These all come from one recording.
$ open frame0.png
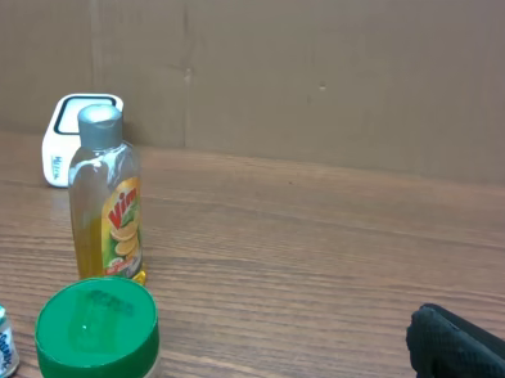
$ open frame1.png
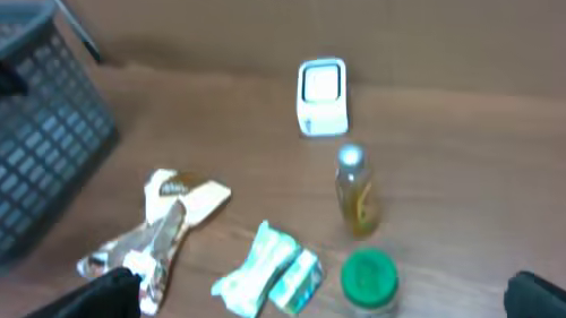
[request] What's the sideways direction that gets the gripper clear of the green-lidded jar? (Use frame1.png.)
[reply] Left
